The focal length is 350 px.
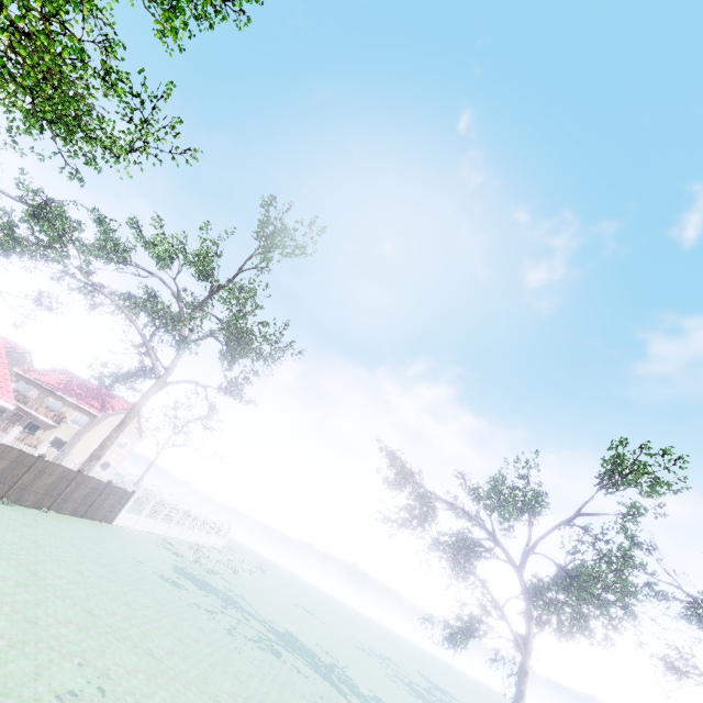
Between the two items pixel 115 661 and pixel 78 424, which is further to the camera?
pixel 78 424

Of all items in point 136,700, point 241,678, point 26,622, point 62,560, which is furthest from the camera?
point 62,560

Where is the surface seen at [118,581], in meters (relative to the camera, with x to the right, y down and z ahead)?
(-10.38, 10.23, 15.63)

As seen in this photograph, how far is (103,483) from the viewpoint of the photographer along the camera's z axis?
2359 centimetres

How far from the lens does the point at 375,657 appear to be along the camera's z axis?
3338cm

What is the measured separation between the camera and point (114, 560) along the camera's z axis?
18203 mm

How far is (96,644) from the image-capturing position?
33.0 ft

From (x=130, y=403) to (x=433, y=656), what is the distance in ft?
234

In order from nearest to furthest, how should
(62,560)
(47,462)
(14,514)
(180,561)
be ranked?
1. (62,560)
2. (14,514)
3. (47,462)
4. (180,561)

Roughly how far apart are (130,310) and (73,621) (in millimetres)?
34300

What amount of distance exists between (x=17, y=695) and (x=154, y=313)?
29909mm

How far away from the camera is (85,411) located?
40.9m

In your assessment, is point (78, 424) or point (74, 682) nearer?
point (74, 682)

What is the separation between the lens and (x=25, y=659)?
314 inches

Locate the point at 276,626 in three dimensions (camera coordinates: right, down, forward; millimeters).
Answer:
(-4940, 18066, 23078)

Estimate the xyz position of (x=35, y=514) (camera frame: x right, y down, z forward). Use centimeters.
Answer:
(-1661, 858, 1848)

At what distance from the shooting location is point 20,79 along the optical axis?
31.5 feet

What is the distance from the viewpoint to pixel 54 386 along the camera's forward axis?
42.2 m

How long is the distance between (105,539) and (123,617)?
10.9 metres

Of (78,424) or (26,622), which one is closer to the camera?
(26,622)

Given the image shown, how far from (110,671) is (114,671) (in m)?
0.15

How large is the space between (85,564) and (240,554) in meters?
46.1

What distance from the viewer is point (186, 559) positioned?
1152 inches
